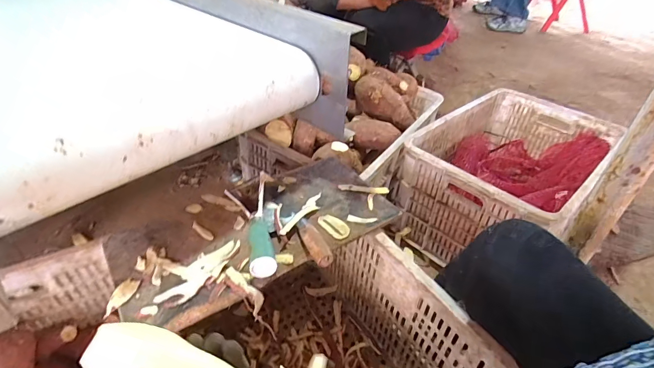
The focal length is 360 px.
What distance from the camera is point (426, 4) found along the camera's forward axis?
1300 mm

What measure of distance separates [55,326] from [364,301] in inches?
21.63

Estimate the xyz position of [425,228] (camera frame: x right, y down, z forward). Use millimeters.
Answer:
(248, 112, 900)

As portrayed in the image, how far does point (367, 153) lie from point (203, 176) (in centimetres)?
52.7

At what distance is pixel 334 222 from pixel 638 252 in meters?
0.917

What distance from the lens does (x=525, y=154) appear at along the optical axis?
111.2cm

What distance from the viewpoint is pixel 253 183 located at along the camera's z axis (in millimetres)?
663

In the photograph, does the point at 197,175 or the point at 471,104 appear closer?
the point at 471,104

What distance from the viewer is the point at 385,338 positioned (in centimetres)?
71.0

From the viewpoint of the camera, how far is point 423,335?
58.9 centimetres

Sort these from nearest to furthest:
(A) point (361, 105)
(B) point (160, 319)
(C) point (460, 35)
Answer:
(B) point (160, 319)
(A) point (361, 105)
(C) point (460, 35)

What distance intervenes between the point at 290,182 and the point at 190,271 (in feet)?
0.818

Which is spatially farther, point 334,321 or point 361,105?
point 361,105

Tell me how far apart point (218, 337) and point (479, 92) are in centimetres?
166.9

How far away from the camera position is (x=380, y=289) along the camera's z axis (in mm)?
662

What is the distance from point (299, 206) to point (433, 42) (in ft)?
3.708

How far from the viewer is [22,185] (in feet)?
1.234

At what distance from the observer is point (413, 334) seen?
61.2 cm

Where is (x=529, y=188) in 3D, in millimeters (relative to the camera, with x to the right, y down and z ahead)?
(506, 12, 896)

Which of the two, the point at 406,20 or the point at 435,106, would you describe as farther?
the point at 406,20

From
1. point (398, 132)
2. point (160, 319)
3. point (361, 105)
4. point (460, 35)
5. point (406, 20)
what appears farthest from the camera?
point (460, 35)

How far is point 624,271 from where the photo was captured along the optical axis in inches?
36.57

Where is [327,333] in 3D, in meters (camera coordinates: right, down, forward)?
(0.002, 0.313, 0.750)
